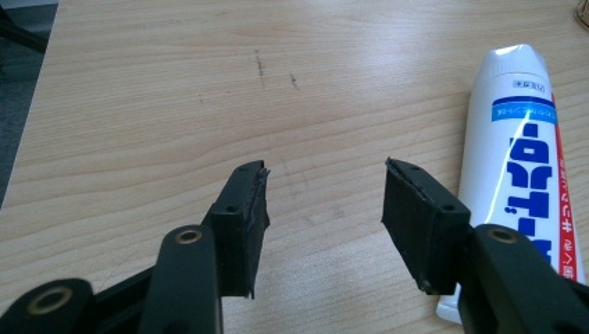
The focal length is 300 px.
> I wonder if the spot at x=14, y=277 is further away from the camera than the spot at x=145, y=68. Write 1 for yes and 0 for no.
0
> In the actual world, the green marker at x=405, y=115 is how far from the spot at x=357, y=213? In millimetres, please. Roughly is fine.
Green marker not visible
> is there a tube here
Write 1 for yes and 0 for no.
1
